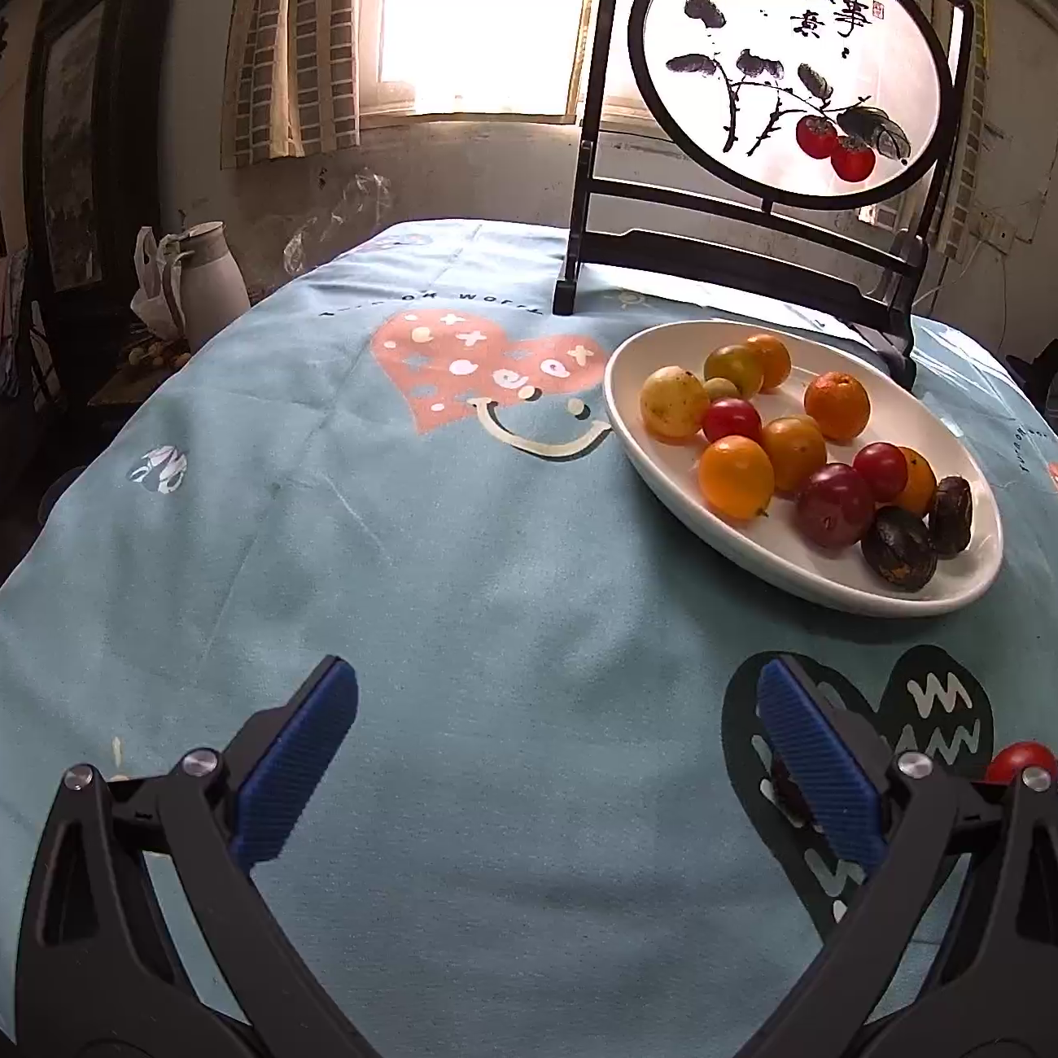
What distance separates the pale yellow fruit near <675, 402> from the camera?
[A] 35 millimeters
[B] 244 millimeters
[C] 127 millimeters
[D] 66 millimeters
[B] 244 millimeters
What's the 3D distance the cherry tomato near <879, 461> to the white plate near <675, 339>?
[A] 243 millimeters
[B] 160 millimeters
[B] 160 millimeters
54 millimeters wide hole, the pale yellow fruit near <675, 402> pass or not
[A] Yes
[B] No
[A] Yes
